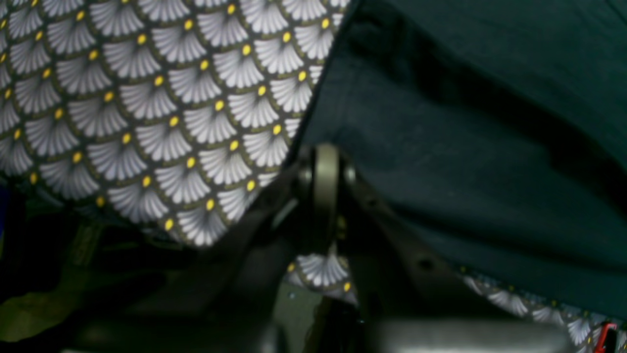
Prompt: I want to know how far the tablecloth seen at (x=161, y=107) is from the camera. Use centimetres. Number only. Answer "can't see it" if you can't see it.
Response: 15.7

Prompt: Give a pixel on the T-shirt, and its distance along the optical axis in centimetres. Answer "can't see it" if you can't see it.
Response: (x=470, y=132), 18.9cm

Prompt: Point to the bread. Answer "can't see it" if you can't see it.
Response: can't see it

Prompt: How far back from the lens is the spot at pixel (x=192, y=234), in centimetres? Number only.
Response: 15.6

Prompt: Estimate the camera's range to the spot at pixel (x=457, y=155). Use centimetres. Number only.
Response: 18.7

